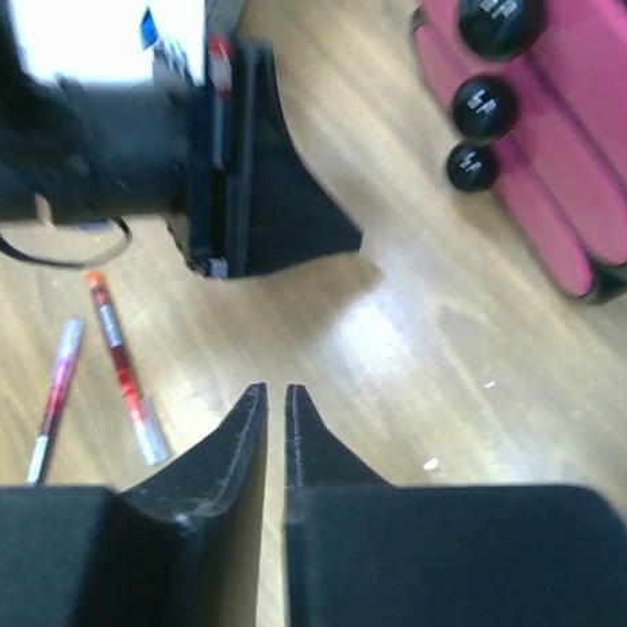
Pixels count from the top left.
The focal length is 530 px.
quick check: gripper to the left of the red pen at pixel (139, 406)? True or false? false
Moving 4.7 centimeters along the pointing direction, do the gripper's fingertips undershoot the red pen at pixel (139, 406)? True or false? true
